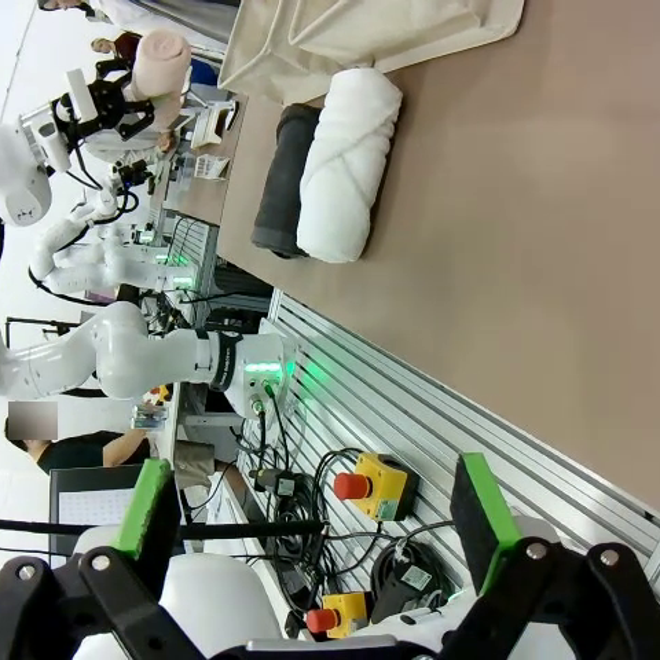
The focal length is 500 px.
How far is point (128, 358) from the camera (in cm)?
89.1
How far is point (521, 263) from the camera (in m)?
0.36
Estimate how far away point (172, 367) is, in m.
0.97
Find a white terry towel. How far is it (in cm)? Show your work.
Position in the image: (345, 161)
Edges: (308, 155), (382, 173)
Size in the image = sqrt((382 - 308)^2 + (173 - 155)^2) = 76 px
True size: about 8.3 cm
Depth = focal length * true size / size in the image = 500 * 8.3 / 76 = 54.6 cm
